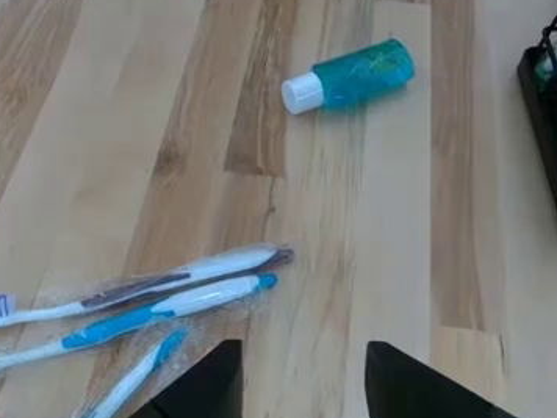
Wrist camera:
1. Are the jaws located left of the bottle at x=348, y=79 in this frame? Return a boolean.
true
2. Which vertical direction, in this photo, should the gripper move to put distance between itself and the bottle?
down
